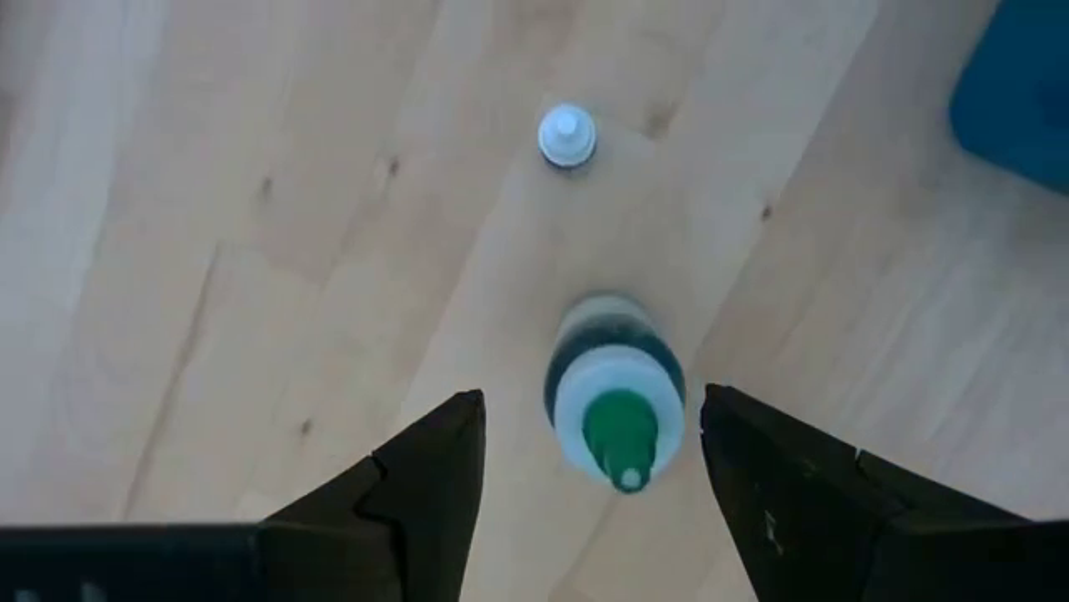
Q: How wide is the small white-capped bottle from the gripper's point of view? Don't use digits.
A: two centimetres
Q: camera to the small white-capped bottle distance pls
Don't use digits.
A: seventeen centimetres
